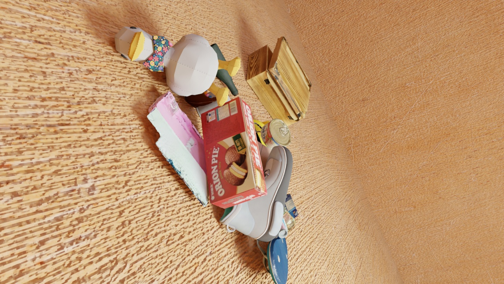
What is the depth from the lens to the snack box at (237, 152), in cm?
82.7
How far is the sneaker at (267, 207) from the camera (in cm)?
89.4
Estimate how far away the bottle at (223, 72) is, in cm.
113.9
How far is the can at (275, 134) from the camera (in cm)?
103.0
